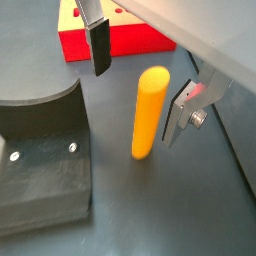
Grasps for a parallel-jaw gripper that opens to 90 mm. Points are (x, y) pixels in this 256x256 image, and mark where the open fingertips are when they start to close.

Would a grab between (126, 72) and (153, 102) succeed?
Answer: No

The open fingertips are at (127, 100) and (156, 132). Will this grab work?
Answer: Yes

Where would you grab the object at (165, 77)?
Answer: [[135, 91], [165, 124]]

